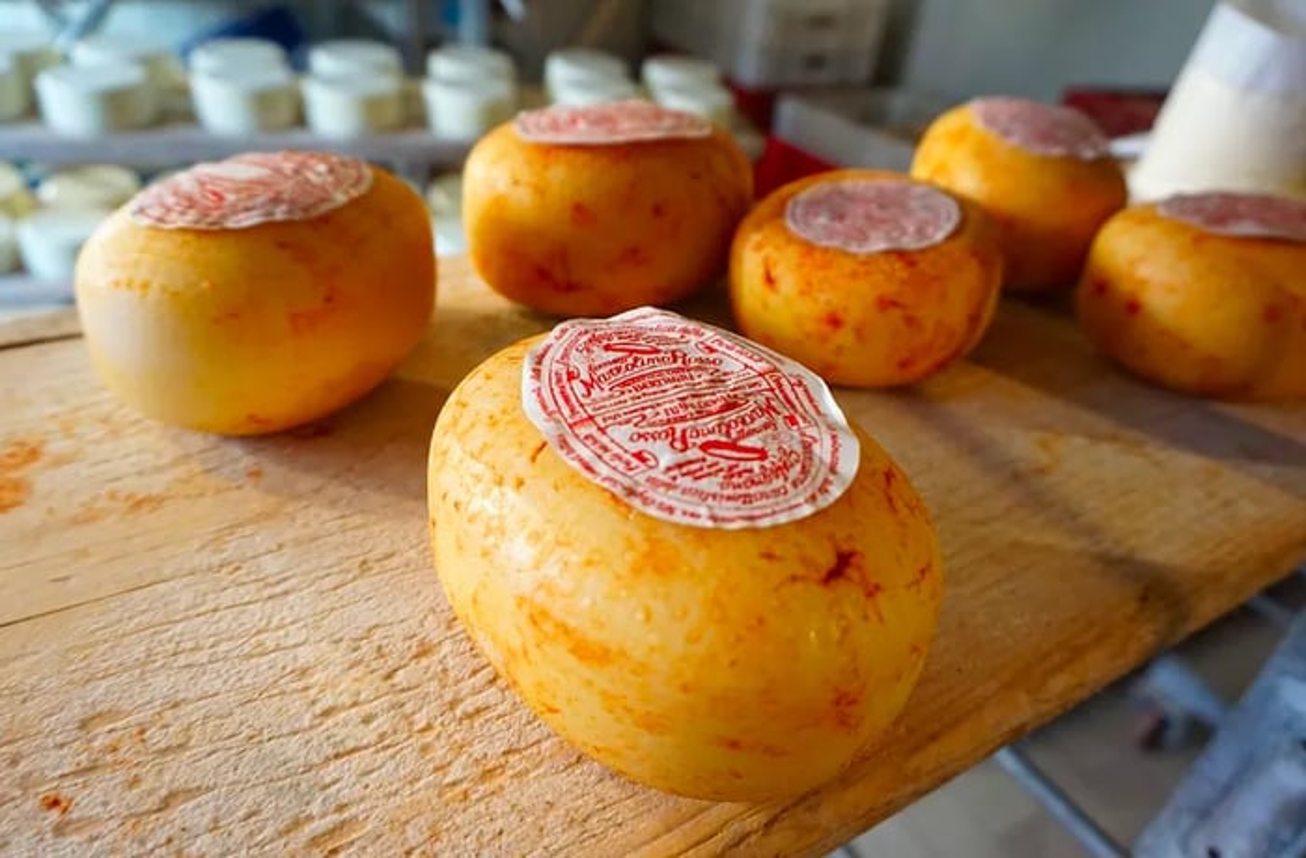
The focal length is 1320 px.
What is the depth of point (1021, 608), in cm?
47.1
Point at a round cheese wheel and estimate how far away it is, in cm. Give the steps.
Pixel: (681, 592)
Endpoints: (454, 394), (894, 715)
Size in pixels = √((894 - 454)² + (715 - 394)²) = 545 px
Actual size ≈ 15.8 cm
Distance from the camera = focal length × actual size / size in pixels = 1320 × 15.8 / 545 = 38.3 cm
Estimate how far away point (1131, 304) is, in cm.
58.8
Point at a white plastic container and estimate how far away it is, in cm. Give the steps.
Pixel: (94, 99)
Endpoints: (38, 97), (153, 99)
Size in pixels = √((153 - 38)² + (99 - 97)²) = 115 px
Actual size ≈ 8.5 cm
Distance from the camera = focal length × actual size / size in pixels = 1320 × 8.5 / 115 = 97.6 cm
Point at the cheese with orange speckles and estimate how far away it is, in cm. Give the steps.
Pixel: (256, 291)
Endpoints: (84, 332), (431, 250)
Size in pixels = √((431 - 84)² + (332 - 250)²) = 357 px
Actual size ≈ 13.2 cm
Distance from the camera = focal length × actual size / size in pixels = 1320 × 13.2 / 357 = 48.8 cm
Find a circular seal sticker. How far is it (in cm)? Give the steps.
Pixel: (687, 420)
Endpoints: (523, 368), (855, 472)
Size in pixels = √((855 - 523)² + (472 - 368)²) = 348 px
Actual size ≈ 10.8 cm
Distance from the camera = focal length × actual size / size in pixels = 1320 × 10.8 / 348 = 41.0 cm
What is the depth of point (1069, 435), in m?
0.57
